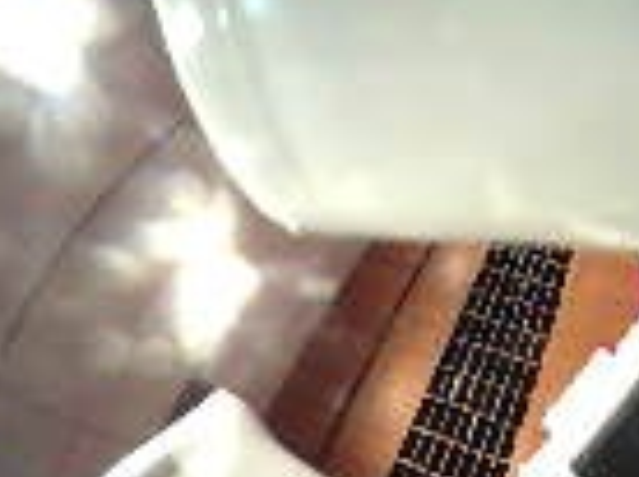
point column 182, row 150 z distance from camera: 7.6 feet
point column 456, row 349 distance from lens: 9.3 feet
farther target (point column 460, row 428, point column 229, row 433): point column 460, row 428
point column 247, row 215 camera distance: 9.1 feet
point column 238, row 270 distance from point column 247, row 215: 1.3 feet
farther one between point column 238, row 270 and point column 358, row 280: point column 358, row 280
